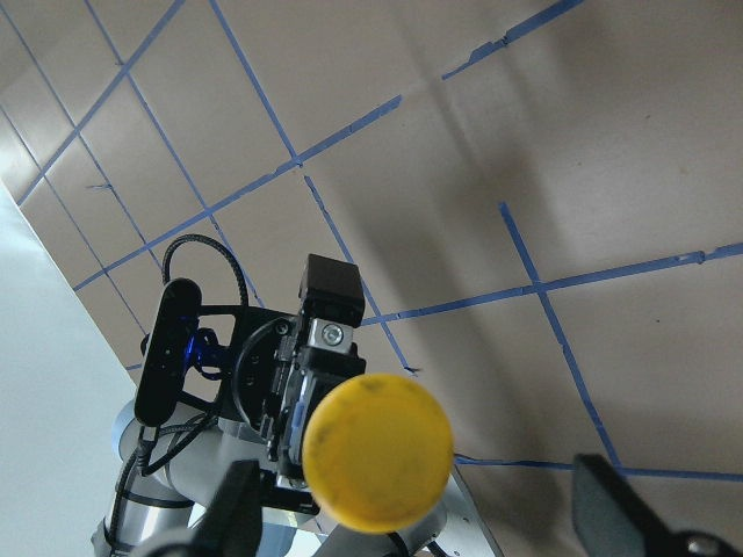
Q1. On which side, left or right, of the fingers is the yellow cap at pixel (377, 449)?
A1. left

